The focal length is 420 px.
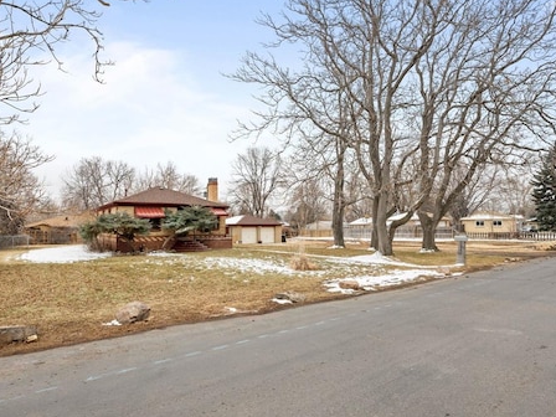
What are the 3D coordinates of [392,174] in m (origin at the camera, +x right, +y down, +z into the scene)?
(6.11, -1.82, 22.44)

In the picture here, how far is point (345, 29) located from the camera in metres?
19.7

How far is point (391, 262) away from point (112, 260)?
1189 centimetres

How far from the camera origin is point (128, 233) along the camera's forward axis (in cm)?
2078

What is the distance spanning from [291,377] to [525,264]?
53.9 feet

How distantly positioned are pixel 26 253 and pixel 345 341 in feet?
72.3

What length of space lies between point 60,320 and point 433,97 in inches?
746

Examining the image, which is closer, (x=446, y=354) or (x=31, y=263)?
(x=446, y=354)

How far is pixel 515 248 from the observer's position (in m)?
28.6

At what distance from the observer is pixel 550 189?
4766cm

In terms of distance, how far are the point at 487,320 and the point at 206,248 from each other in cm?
1850

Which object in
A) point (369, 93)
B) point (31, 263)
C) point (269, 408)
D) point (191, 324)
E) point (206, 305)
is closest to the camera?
point (269, 408)

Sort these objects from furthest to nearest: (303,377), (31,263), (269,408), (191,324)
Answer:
(31,263)
(191,324)
(303,377)
(269,408)

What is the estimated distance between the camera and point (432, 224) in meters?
27.0

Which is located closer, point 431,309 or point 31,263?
point 431,309

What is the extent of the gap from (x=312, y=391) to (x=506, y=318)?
14.7ft

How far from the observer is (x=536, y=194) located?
48509 millimetres

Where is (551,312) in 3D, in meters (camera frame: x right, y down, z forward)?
(4.61, 1.75, 7.18)

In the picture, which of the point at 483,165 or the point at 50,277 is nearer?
the point at 50,277

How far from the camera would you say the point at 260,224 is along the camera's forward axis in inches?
1640

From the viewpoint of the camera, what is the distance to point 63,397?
3639 millimetres

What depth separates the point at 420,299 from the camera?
8771 millimetres

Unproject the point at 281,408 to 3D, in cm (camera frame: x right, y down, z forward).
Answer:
(2, 160, 333)
